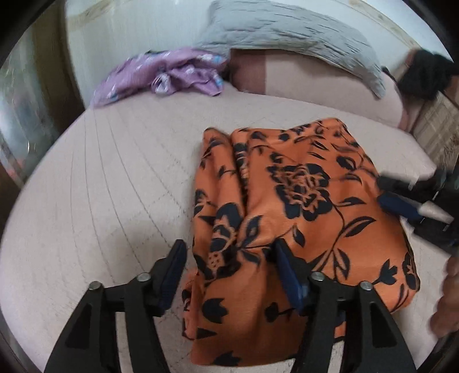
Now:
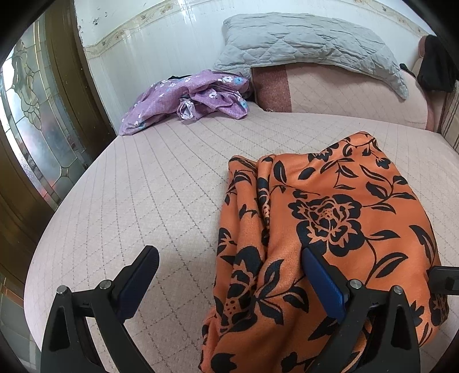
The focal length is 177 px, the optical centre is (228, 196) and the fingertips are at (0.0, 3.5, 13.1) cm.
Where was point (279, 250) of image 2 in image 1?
[259, 207]
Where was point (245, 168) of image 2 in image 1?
[220, 137]
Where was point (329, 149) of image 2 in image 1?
[302, 127]
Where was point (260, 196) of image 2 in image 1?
[238, 159]
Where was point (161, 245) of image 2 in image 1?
[133, 213]
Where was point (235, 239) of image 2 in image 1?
[214, 199]
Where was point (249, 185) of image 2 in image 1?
[226, 150]
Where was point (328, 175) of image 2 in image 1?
[301, 146]
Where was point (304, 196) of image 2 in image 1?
[280, 161]
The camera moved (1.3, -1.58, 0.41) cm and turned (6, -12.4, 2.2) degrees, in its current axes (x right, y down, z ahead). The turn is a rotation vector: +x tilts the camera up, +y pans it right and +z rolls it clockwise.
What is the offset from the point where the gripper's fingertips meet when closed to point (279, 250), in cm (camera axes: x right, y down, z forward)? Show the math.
Same point in image 1: (259, 207)
Lens distortion: too large to triangulate
Depth by eye ≈ 10.2 cm
Right of the camera ≈ 3.1 cm
Down from the camera ≈ 3.3 cm
From the fingertips = (right, down, depth) - fingertips = (3.1, 3.3, 10.2) - (0.0, 3.5, 13.1) = (3.1, -0.2, -2.9) cm
Between the fingers? maybe
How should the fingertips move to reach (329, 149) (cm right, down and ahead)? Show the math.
Same point in image 1: (302, 127)
Lens distortion: too large to triangulate
Depth by eye ≈ 19.1 cm
Right of the camera ≈ 12.7 cm
Down from the camera ≈ -6.0 cm
From the fingertips = (right, down, depth) - fingertips = (12.7, -6.0, 19.1) - (0.0, 3.5, 13.1) = (12.7, -9.5, 6.0) cm
Between the fingers? no
